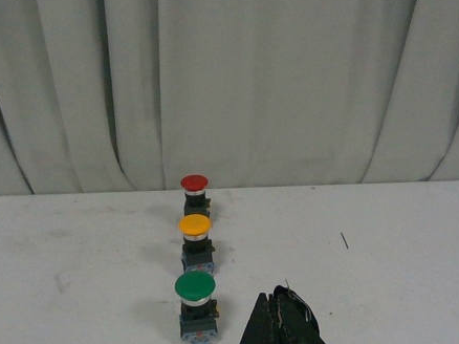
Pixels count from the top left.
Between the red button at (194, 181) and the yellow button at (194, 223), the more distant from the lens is the red button.
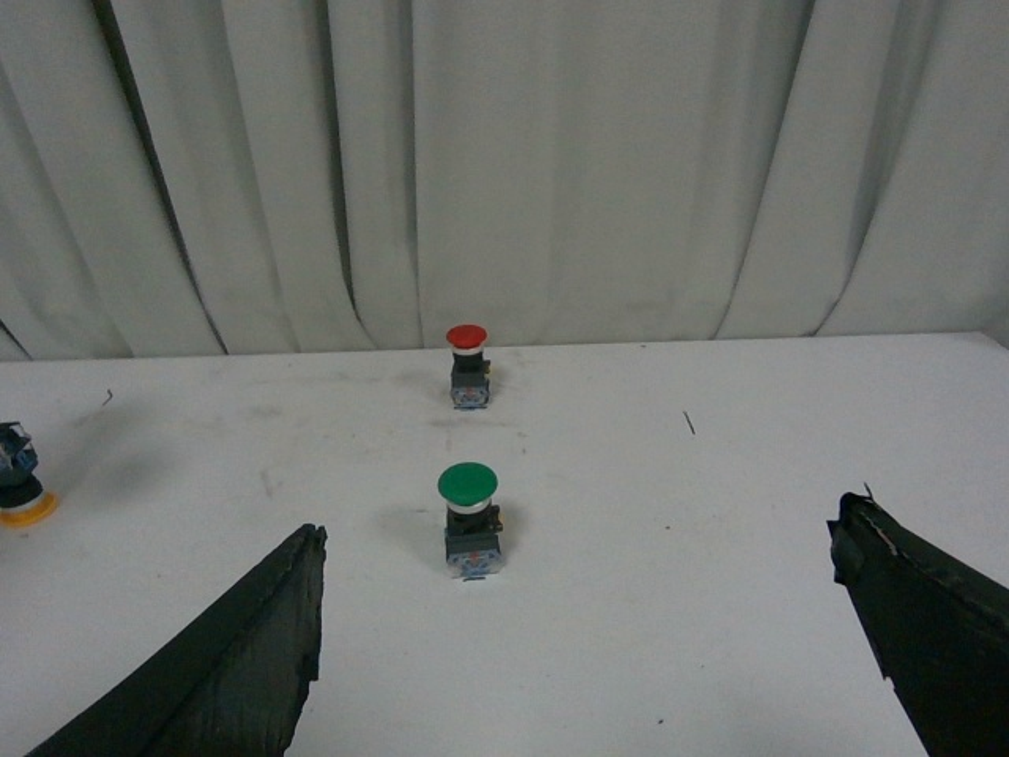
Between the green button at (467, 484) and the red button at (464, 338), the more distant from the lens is the red button.
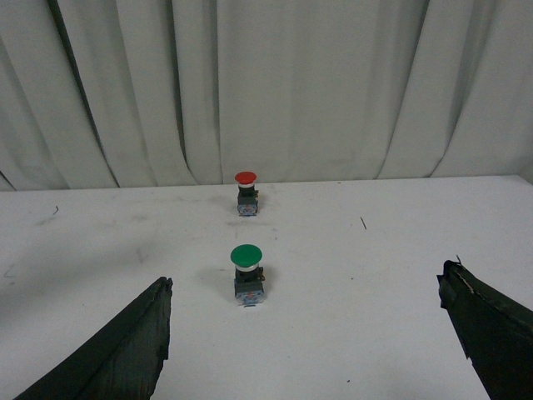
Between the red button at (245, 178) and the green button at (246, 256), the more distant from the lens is the red button.
